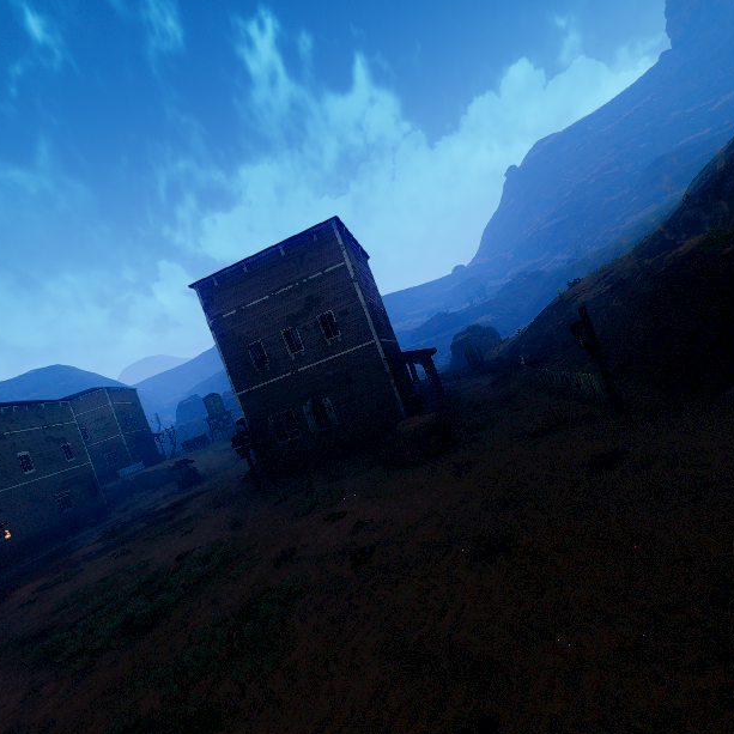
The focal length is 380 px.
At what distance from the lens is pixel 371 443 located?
18747 millimetres

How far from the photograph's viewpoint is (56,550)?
81.3ft

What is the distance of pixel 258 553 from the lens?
10.6 meters

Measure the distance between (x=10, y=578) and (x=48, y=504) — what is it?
10331mm

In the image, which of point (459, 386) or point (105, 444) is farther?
point (105, 444)

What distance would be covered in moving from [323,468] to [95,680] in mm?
11353

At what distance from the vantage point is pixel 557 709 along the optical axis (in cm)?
356

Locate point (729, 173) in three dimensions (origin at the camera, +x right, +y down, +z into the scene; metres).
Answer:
(18.75, -10.00, 20.10)

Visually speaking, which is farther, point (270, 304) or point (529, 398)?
point (270, 304)

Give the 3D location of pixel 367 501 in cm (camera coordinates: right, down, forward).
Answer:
(-1, 404, 1143)

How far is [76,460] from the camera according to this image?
110ft

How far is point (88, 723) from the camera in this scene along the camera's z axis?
5.91m

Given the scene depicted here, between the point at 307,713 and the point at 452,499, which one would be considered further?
the point at 452,499

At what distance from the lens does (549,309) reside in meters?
31.0

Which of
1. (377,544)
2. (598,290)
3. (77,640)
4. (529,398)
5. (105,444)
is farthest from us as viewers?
(105,444)

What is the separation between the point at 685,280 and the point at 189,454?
51274 millimetres

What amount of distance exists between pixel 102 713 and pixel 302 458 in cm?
1351

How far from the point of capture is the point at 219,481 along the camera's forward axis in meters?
28.1

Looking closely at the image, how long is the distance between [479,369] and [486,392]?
9.67 m

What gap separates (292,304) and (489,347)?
44877 millimetres

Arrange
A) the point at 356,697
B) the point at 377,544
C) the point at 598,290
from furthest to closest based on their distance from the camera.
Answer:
1. the point at 598,290
2. the point at 377,544
3. the point at 356,697

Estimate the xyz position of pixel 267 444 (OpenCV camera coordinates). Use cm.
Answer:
(-514, 405, 1968)

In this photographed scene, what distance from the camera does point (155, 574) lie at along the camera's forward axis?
11646mm
